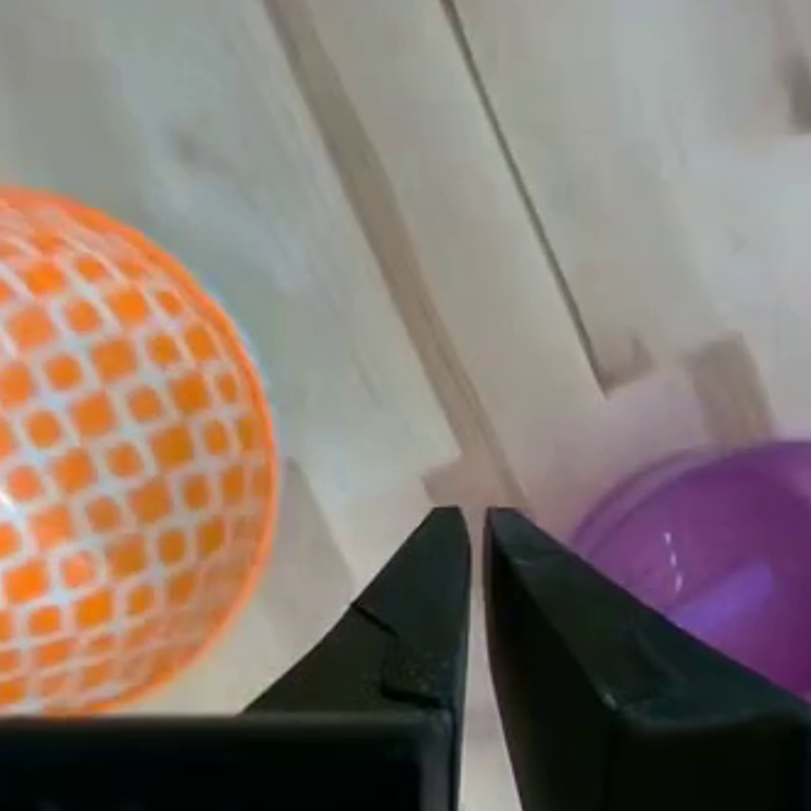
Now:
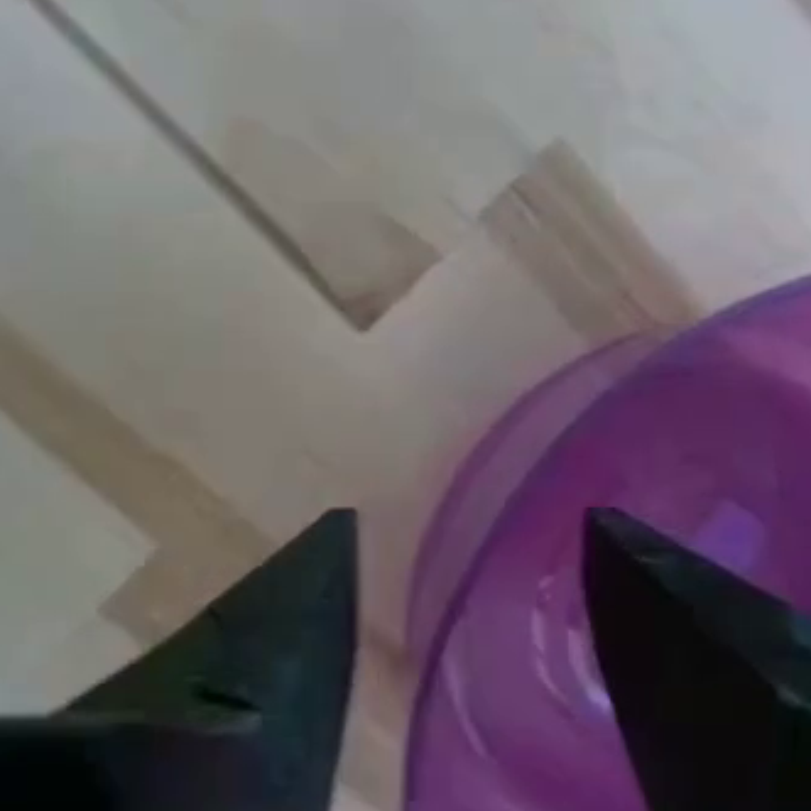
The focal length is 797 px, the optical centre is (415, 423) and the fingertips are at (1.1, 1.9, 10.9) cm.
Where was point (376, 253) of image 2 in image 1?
[624, 350]
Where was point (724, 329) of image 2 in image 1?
[780, 454]
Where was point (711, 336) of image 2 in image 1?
[772, 456]
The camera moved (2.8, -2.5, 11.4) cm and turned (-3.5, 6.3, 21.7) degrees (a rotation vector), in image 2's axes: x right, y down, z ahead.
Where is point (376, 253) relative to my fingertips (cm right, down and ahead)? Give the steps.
Match in image 1: (624, 350)
Lens distortion: small
Corrected for the turn = (624, 350) rotated by (3.5, -6.3, -21.7) degrees = (486, 248)
Parallax in x = 486 - 376 = 110 px
Pixels from centre = 486 - 415 = 71 px
Depth = (focal length * move right - pixels from centre * move ahead) / parallax = (797 * 2.8 - 71 * 11.4) / 110 = (2231.6 - 809.4) / 110 = 1422.2 / 110 = 12.9 cm
Right of the camera = (x - centre x) * depth / focal length = (376 - 415) * 12.9 / 797 = -0.6 cm
Down from the camera = (y - centre y) * depth / focal length = (253 - 423) * 12.9 / 797 = -2.8 cm
From the fingertips = (right, down, depth) - fingertips = (-0.6, -2.8, 12.9) - (1.1, 1.9, 10.9) = (-1.7, -4.7, 2.0) cm
If I closed now, would that point be between the fingertips? no
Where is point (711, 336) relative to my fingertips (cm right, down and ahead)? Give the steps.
Match in image 1: (772, 456)
Lens distortion: too large to triangulate
Estimated depth ~ 13.1 cm
Right of the camera = (x - centre x) * depth / focal length = (711 - 415) * 13.1 / 797 = 4.9 cm
Down from the camera = (y - centre y) * depth / focal length = (336 - 423) * 13.1 / 797 = -1.4 cm
From the fingertips = (right, down, depth) - fingertips = (4.9, -1.4, 13.1) - (1.1, 1.9, 10.9) = (3.8, -3.3, 2.2) cm
If I closed now, would that point be between the fingertips? no
